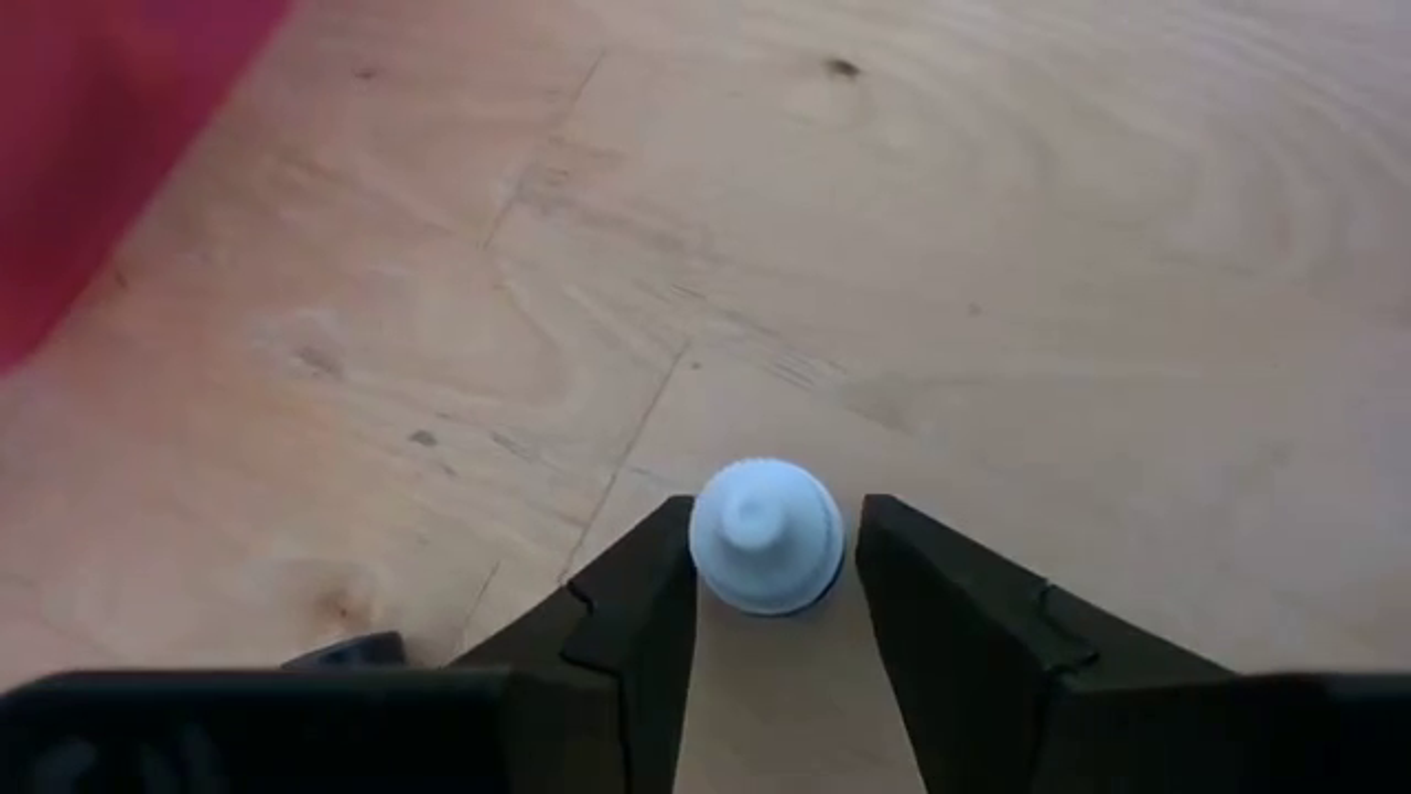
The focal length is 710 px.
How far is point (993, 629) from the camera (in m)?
0.07
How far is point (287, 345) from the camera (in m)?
0.13
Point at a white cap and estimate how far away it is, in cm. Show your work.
Pixel: (768, 532)
Edges: (767, 459), (767, 616)
Size in pixels = 616 - 459 = 157 px
True size ≈ 2.1 cm
Depth = focal length × true size / size in pixels = 710 × 2.1 / 157 = 9.5 cm
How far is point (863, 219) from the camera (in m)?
0.12
